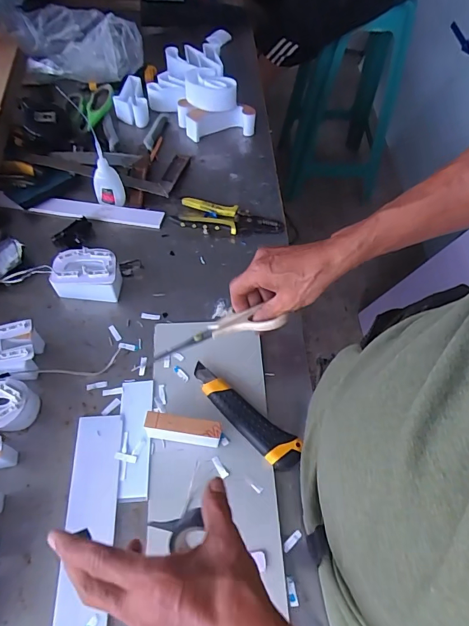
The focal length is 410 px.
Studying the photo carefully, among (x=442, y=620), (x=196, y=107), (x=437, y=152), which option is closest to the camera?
(x=442, y=620)

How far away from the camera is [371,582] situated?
0.877ft

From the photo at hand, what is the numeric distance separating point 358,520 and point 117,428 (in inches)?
11.88

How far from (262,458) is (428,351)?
0.248m

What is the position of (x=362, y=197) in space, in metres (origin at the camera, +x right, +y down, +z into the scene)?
(0.547, -0.492, 1.767)

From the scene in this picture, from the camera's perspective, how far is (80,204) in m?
0.659

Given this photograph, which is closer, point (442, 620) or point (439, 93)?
point (442, 620)

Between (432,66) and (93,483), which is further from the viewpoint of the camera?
(432,66)

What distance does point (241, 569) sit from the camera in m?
0.286

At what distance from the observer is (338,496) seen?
0.300 metres

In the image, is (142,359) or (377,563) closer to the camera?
(377,563)

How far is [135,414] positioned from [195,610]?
0.259 meters

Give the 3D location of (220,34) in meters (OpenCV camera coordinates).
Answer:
(-0.032, -0.615, 0.917)

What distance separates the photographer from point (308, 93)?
5.101 ft

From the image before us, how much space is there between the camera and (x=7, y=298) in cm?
57.6

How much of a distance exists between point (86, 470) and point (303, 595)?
0.851 feet

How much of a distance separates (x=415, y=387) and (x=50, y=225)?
57.8 centimetres

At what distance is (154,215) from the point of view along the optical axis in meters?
0.652

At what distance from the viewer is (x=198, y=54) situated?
833mm

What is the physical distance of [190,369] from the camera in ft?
1.712

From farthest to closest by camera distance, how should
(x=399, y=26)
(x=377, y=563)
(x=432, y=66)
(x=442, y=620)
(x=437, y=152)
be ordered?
(x=437, y=152)
(x=432, y=66)
(x=399, y=26)
(x=377, y=563)
(x=442, y=620)

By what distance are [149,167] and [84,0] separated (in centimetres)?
64.5

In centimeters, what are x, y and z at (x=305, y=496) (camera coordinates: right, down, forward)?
(6.8, 17.4, 39.3)
